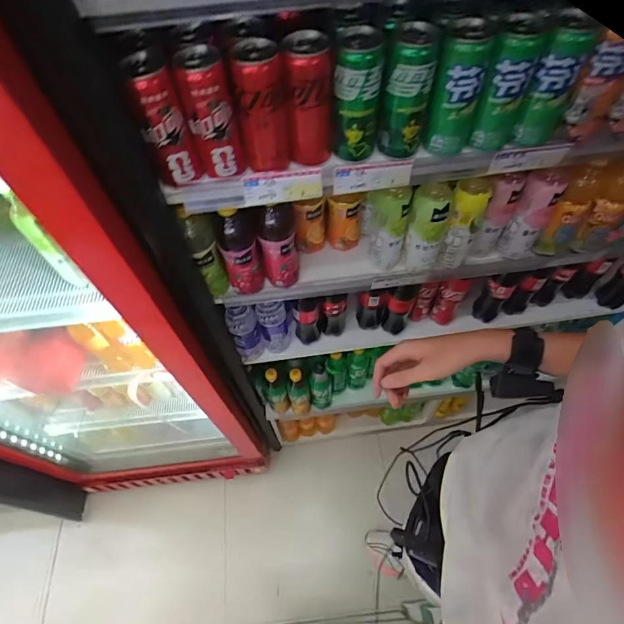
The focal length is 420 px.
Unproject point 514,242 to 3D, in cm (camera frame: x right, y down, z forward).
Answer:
(35.8, -12.3, 73.5)

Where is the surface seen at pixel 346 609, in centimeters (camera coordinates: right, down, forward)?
(11.6, 100.4, 140.0)

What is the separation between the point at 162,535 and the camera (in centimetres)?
164.6

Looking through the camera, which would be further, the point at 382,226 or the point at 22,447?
the point at 22,447

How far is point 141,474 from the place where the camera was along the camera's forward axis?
139.8 cm

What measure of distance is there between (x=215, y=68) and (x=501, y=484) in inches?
21.71

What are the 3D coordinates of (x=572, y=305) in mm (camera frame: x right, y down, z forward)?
(635, -15, 1013)

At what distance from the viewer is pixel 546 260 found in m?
0.777

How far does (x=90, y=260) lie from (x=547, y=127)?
594 millimetres

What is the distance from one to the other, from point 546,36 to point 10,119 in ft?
1.745

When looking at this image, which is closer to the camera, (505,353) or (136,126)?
(136,126)

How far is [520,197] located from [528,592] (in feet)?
1.787

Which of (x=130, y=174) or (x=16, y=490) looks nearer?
(x=130, y=174)

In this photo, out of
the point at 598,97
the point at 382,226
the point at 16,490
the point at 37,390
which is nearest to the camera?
the point at 598,97

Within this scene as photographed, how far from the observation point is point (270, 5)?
383mm

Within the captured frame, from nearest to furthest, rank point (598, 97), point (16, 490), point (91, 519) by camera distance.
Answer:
point (598, 97), point (16, 490), point (91, 519)

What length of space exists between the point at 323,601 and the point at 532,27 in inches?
65.42

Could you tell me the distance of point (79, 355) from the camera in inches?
34.30

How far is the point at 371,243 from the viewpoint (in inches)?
28.32

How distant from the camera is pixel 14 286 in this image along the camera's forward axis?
77.3cm

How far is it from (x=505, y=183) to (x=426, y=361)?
30.7cm

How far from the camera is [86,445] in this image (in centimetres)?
129.9

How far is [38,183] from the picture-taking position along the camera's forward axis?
397 mm
